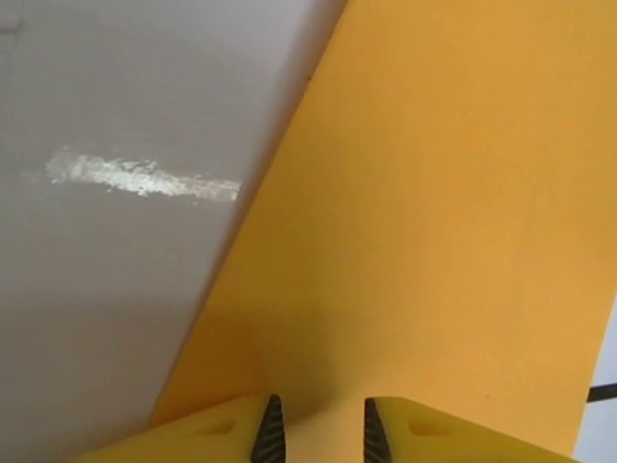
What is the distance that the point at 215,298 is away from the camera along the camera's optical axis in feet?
0.28

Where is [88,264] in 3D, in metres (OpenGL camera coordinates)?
(-0.028, -0.004, -0.076)

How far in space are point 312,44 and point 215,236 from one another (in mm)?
31

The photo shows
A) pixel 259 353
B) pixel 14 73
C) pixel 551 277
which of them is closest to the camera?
pixel 14 73

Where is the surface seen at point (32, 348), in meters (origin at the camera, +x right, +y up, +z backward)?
(-0.034, -0.014, -0.075)

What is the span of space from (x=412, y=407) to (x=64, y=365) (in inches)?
1.87

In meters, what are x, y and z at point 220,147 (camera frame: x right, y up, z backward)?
(-0.012, 0.012, -0.082)

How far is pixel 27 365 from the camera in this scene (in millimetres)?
75

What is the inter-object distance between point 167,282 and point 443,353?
0.186 ft

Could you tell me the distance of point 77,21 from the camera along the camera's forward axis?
0.07 meters

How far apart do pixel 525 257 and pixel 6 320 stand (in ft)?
0.31

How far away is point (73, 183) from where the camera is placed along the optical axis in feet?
0.24

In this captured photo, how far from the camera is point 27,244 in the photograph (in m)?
0.07

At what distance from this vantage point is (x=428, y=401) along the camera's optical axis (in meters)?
0.11

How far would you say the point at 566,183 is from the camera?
123mm

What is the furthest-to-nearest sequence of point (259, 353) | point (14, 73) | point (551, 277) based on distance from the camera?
point (551, 277) → point (259, 353) → point (14, 73)

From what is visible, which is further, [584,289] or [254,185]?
[584,289]

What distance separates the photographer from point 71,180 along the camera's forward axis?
0.239 feet

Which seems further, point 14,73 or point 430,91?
point 430,91

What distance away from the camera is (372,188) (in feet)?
0.32

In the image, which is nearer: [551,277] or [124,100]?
[124,100]

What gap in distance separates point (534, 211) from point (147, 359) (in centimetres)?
8.0

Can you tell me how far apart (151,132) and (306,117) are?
0.076ft
